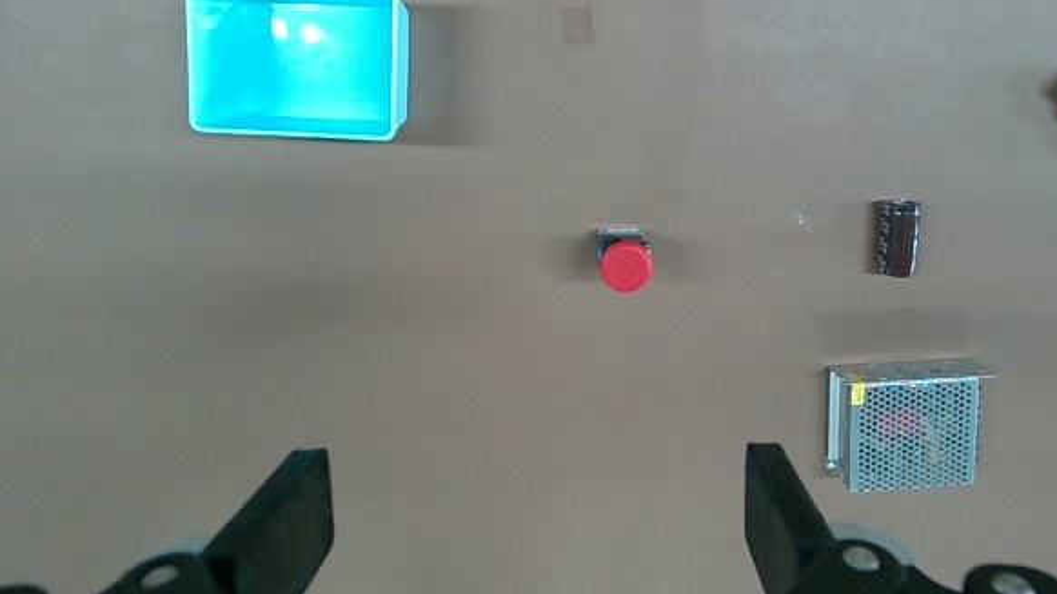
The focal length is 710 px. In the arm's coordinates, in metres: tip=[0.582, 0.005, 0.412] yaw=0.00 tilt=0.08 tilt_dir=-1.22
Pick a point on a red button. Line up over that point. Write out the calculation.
Red button: pixel (627, 262)
Where the gripper would land: (560, 189)
Offset right in the image ≈ 0.049 m
Offset up in the image ≈ -0.044 m
Image right, in the arm's axes = (cos(yaw), sin(yaw)) = (cos(0.00), sin(0.00)) = (1.000, 0.000)
Image up, in the arm's axes = (-sin(yaw), cos(yaw)) = (0.000, 1.000)
Move = offset right * image right + offset up * image up = 0.049 * (1.000, 0.000) + (-0.044) * (0.000, 1.000) = (0.049, -0.044) m
Target = tip + move = (0.582, 0.005) + (0.049, -0.044) = (0.631, -0.039) m
Distance to move = sqrt(0.049^2 + (-0.044)^2) = 0.066 m
Lined up before moving (within 0.02 m)? 0.066 >= 0.02, so no
